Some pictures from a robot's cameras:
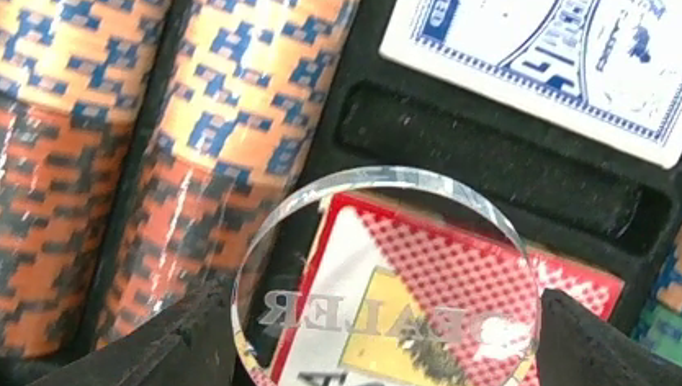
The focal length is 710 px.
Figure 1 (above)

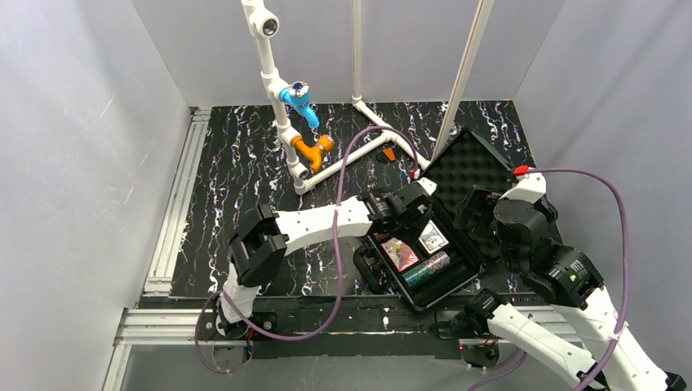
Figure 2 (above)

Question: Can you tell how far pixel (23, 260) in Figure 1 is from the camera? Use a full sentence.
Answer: Measured from the camera, pixel (23, 260) in Figure 1 is 18.2cm away.

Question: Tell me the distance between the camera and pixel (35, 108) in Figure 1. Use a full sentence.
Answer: As far as I can tell, pixel (35, 108) in Figure 1 is 17.3cm from the camera.

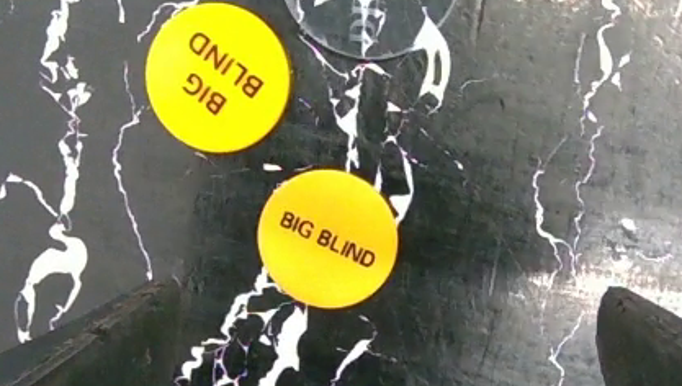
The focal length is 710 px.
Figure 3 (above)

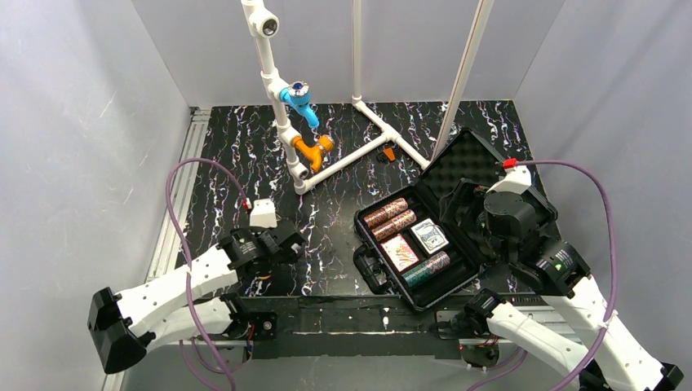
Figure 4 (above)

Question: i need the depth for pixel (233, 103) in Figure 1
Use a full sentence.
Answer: The distance from the camera to pixel (233, 103) in Figure 1 is 17.2cm.

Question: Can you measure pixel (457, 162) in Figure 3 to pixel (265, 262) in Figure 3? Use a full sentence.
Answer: The real-world distance between pixel (457, 162) in Figure 3 and pixel (265, 262) in Figure 3 is approximately 7.4cm.

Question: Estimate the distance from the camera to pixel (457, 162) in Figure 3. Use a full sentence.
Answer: Relative to the camera, pixel (457, 162) in Figure 3 sits at a depth of 23.3cm.

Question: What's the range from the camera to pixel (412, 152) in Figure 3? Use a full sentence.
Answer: Along the camera's viewing axis, pixel (412, 152) in Figure 3 is 23.5cm out.

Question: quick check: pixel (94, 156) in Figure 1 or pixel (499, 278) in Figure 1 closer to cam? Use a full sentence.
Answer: Of pixel (94, 156) in Figure 1 and pixel (499, 278) in Figure 1, the camera is closer to pixel (499, 278) in Figure 1.

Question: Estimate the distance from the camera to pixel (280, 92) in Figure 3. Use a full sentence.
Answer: The estimated depth of pixel (280, 92) in Figure 3 from the camera is 23.7cm.

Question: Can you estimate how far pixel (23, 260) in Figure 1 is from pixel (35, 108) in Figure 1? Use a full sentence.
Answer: A straight line from pixel (35, 108) in Figure 1 to pixel (23, 260) in Figure 1 would be 3.8cm long.

